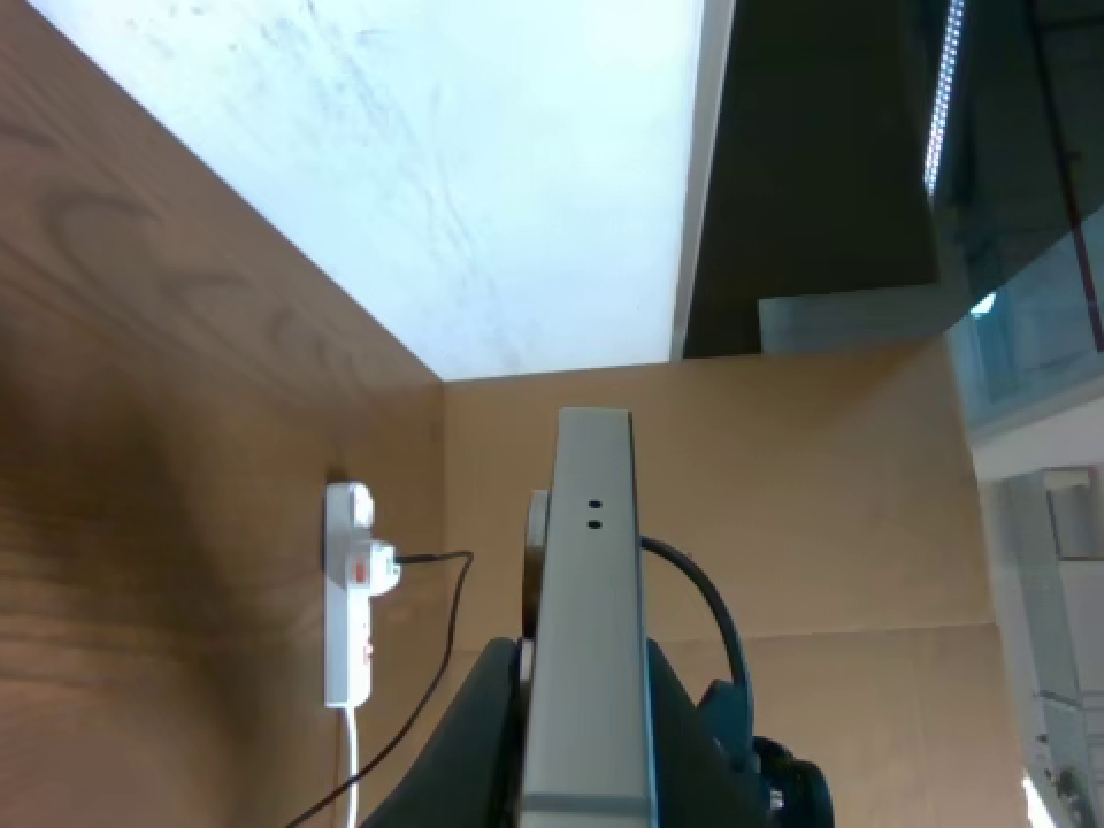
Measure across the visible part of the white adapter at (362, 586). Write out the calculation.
Actual span ≈ 20.6 cm
Edges: (362, 484), (362, 702)
Apparent span = 702 - 484 = 218 px
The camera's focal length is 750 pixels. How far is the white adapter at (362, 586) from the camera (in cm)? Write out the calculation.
Distance = focal length × actual span / apparent span = 750 × 20.6 / 218 = 70.9 cm
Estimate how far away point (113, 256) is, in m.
0.438
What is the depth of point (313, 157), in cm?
55.2
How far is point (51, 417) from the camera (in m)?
0.382
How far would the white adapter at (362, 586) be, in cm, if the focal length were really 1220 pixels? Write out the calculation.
Distance = focal length × actual span / apparent span = 1220 × 20.6 / 218 = 115.3 cm
